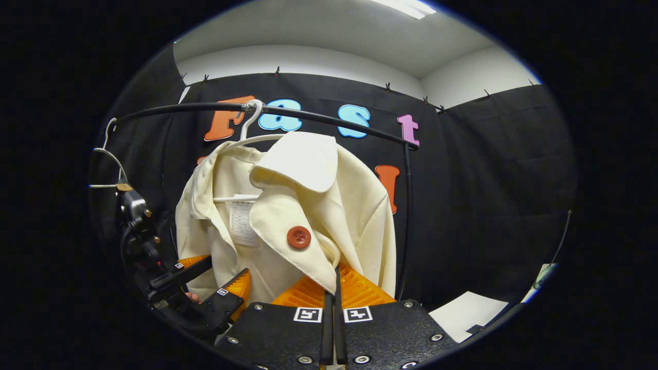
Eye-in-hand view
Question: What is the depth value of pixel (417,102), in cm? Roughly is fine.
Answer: 107 cm

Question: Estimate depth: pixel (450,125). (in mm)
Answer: 1052 mm

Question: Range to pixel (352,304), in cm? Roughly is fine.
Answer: 7 cm

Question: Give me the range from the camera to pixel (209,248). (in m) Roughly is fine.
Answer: 0.24 m

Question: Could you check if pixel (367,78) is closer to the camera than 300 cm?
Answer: yep

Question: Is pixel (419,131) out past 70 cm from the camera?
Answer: yep

